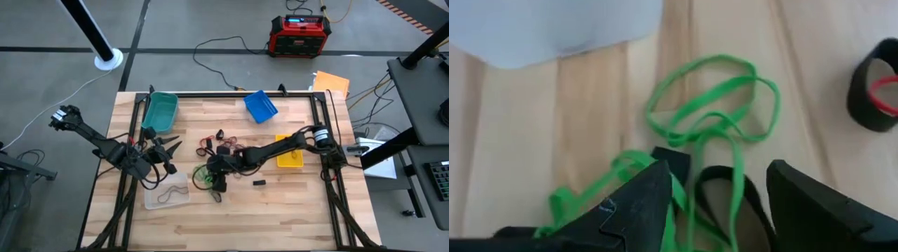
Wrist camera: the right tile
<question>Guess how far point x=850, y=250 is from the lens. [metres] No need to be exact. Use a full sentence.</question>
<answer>Point x=850, y=250 sits 0.06 m from the camera.</answer>
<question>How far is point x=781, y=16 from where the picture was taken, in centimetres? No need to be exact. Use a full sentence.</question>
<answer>From the viewpoint of this photo, point x=781, y=16 is 19 cm away.</answer>
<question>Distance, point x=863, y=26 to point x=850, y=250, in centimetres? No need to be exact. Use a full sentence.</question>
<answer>The distance from point x=863, y=26 to point x=850, y=250 is 17 cm.</answer>
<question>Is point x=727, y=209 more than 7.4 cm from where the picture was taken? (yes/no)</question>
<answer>yes</answer>
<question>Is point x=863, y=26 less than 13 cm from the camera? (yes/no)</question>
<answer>no</answer>
